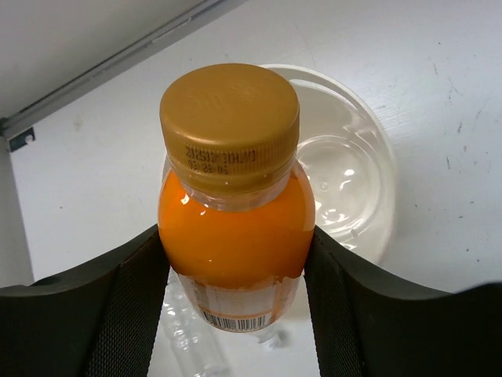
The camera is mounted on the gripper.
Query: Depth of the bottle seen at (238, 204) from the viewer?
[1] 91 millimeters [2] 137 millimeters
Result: [1]
